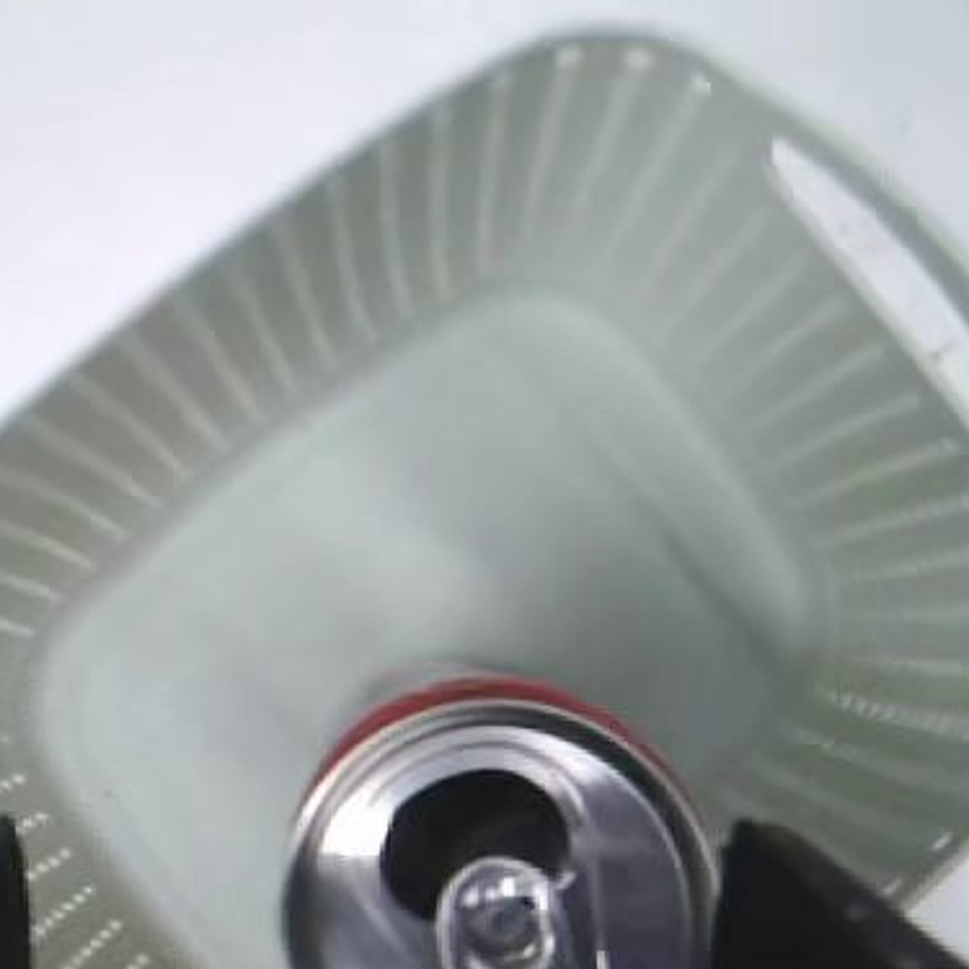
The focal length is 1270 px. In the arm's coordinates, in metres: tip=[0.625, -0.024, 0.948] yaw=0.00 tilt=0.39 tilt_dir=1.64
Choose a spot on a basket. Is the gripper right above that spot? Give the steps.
Basket: at (161, 649)
Spot straight below the gripper: (365, 862)
Gap right in the image ≈ -0.049 m
Gap up in the image ≈ 0.018 m
Image right, in the arm's axes = (cos(yaw), sin(yaw)) = (cos(0.00), sin(0.00)) = (1.000, 0.000)
Image up, in the arm's axes = (-sin(yaw), cos(yaw)) = (0.000, 1.000)
Move = gap right × image right + gap up × image up = -0.049 × (1.000, 0.000) + 0.018 × (0.000, 1.000) = (-0.049, 0.018) m
New position = tip + move = (0.625, -0.024) + (-0.049, 0.018) = (0.576, -0.006) m
Length of the move = √((-0.049)² + 0.018²) = 0.052 m
Lined up (within 0.02 m)? 0.052 ≥ 0.02, so no
